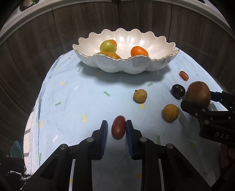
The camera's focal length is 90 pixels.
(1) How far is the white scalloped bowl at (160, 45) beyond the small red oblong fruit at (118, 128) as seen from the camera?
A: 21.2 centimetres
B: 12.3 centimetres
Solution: B
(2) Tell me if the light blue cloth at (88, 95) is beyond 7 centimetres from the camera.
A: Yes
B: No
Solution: A
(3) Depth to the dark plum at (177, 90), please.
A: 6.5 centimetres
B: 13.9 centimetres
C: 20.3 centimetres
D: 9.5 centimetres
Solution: B
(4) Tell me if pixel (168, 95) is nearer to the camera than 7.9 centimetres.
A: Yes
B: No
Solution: B
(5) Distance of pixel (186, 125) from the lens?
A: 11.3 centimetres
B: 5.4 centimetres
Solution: A
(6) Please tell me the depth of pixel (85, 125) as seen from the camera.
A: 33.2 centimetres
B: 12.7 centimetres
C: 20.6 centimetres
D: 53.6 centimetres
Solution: B
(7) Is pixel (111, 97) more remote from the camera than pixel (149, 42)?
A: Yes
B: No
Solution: B
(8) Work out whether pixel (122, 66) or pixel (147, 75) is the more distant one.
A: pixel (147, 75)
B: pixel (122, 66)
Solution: A
